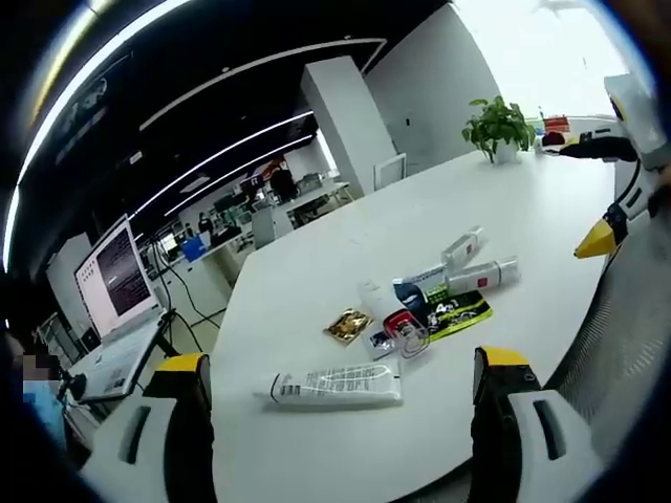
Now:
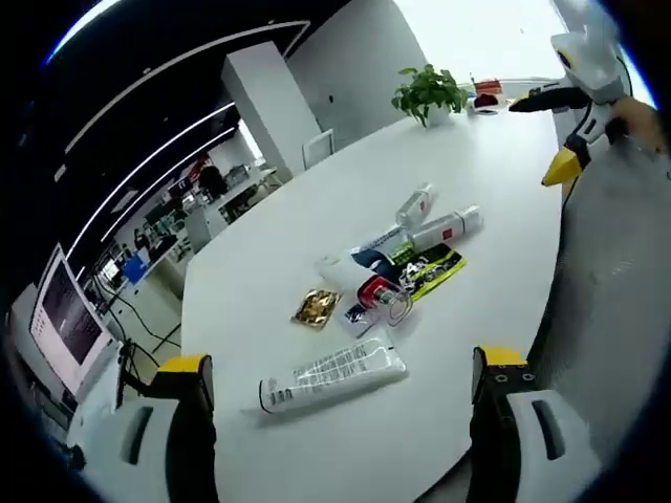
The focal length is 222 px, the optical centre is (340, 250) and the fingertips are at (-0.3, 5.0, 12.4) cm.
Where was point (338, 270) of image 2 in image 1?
[374, 297]
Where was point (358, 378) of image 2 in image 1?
[359, 395]
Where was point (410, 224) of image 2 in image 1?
[452, 266]
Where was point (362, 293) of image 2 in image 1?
[387, 323]
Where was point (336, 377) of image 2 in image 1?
[341, 388]
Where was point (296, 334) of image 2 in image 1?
[324, 344]
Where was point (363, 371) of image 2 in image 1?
[365, 390]
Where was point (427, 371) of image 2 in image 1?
[423, 404]
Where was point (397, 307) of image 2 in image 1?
[414, 342]
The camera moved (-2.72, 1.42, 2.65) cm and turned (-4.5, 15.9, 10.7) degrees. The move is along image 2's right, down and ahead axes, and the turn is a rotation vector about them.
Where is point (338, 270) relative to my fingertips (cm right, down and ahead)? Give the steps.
Match in image 1: (374, 297)
Lens distortion: small
With the camera's turn undone = (374, 297) rotated by (4.5, -15.9, -10.7) degrees = (319, 277)
Parallax in x = 319 − 338 = -19 px
Pixels from centre = 319 − 340 = -21 px
Depth = (focal length × move right − pixels from centre × move ahead) ÷ parallax = (222 × (-2.72) − (-21) × 2.65) ÷ (-19) = (-603.84 − (-55.65)) ÷ (-19) = -548.19 ÷ (-19) = 28.9 cm
Right of the camera = (x − centre x) × depth ÷ focal length = (338 − 340) × 28.9 ÷ 222 = -0.3 cm
Down from the camera = (y − centre y) × depth ÷ focal length = (270 − 250) × 28.9 ÷ 222 = 2.6 cm
From the fingertips = (right, down, depth) − fingertips = (-0.3, 2.6, 28.9) − (-0.3, 5.0, 12.4) = (0.0, -2.4, 16.5) cm
Would closing now pinch that exact spot? no
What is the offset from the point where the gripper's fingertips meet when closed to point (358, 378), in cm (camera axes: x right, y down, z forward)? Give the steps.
Match in image 1: (359, 395)
Lens distortion: too large to triangulate
Estimated depth ≈ 18.6 cm
Right of the camera ≈ 1.7 cm
Down from the camera ≈ 12.2 cm
From the fingertips = (right, down, depth) − fingertips = (1.7, 12.2, 18.6) − (-0.3, 5.0, 12.4) = (2.0, 7.2, 6.2) cm
Would closing now pinch that exact spot? no
